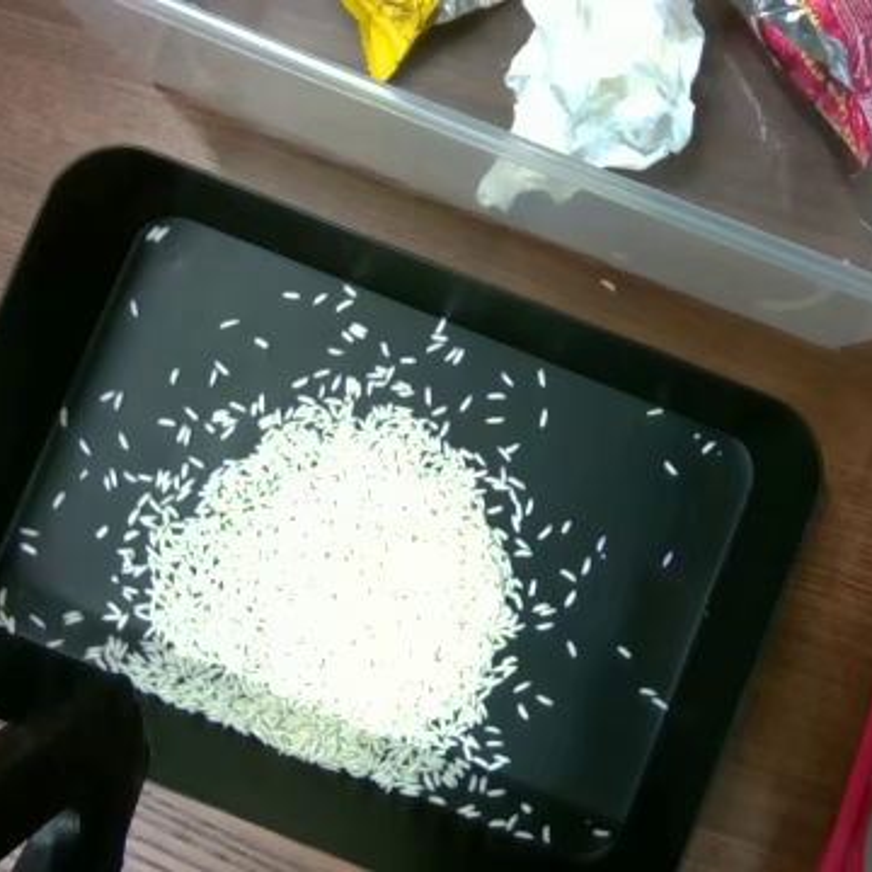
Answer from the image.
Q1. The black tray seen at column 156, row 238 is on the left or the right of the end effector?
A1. left

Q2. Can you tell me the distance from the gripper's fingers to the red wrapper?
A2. 9.8 inches

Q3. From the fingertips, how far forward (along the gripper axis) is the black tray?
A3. 8.6 inches

